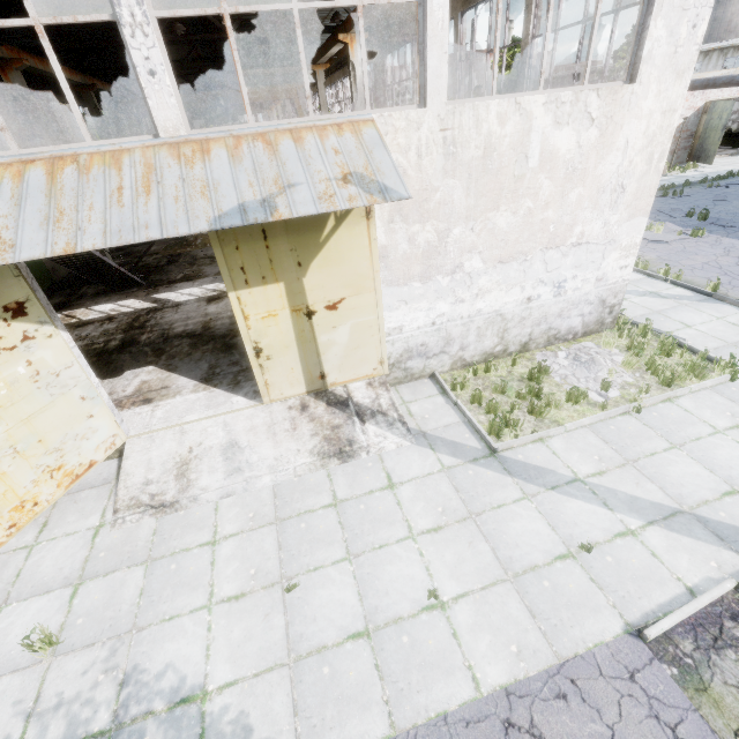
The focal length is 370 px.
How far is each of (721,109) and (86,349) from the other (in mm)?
40411

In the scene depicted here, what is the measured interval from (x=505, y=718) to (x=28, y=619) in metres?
6.36

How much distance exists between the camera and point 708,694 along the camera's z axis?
388cm

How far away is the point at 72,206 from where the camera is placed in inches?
181

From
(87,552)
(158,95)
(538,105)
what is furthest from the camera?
(538,105)

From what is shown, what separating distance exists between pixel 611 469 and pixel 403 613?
13.9ft

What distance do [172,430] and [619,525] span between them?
26.8ft

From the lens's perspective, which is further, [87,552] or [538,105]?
[538,105]

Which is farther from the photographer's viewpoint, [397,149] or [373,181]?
[397,149]

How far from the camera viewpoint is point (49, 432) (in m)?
6.16

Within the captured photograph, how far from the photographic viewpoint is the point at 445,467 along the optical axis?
21.9ft

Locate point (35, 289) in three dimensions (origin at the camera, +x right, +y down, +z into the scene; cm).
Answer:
(-533, -128, 589)

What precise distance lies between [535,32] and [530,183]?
20.5 feet

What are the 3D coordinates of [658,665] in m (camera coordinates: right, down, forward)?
(3.22, 3.29, 4.11)

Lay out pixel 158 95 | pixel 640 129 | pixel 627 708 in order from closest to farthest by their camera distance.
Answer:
1. pixel 627 708
2. pixel 158 95
3. pixel 640 129

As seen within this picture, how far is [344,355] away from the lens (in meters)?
7.97

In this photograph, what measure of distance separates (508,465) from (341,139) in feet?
19.7

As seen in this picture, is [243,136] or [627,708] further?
[243,136]

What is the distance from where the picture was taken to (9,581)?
18.7ft

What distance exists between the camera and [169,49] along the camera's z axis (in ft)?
74.7

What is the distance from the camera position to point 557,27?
9.21m

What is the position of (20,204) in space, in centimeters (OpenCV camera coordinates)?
(-430, -202, 455)

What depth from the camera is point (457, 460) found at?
679 cm
